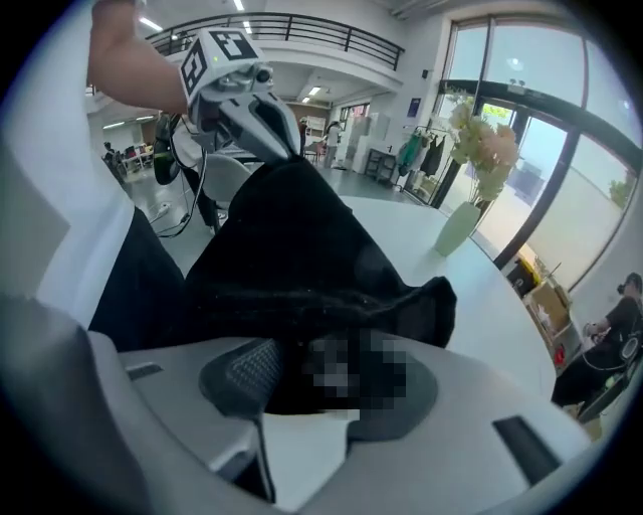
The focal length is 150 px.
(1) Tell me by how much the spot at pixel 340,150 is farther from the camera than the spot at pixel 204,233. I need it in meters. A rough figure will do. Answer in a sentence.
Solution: The gap is 2.7 m.
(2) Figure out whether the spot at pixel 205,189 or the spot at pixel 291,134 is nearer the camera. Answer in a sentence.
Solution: Pretty sure it's the spot at pixel 291,134.
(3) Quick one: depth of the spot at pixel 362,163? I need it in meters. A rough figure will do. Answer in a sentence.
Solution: The spot at pixel 362,163 sits about 3.6 m away.
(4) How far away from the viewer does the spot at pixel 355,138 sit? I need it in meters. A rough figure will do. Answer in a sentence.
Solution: It's roughly 3.6 m from the lens.
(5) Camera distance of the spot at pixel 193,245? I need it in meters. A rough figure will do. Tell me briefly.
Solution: About 1.2 m from the camera.
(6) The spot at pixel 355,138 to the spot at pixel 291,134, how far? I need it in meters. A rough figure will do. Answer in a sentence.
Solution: The distance is about 4.7 m.
